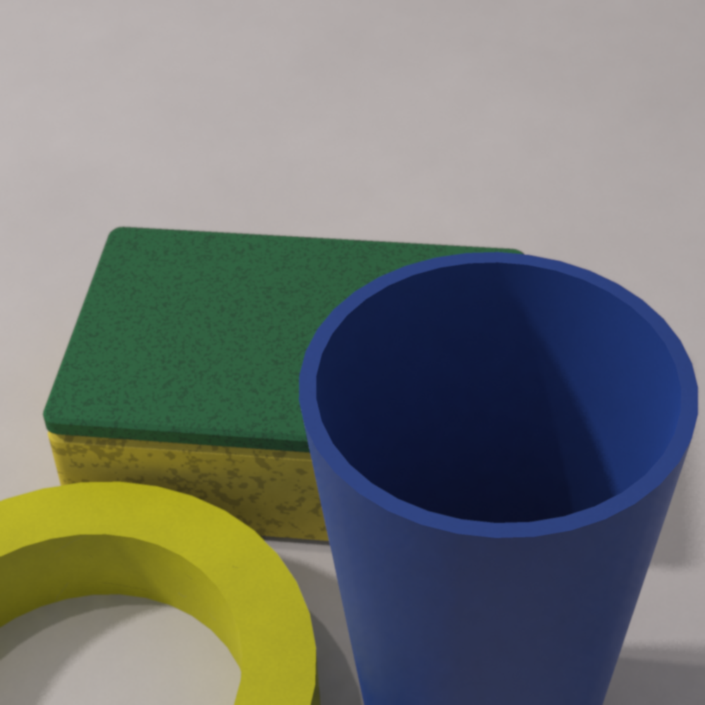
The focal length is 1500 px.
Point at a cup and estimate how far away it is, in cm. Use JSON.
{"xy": [493, 441], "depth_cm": 31.6}
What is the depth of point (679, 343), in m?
0.270
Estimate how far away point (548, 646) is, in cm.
26.8
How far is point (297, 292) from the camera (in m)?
0.394
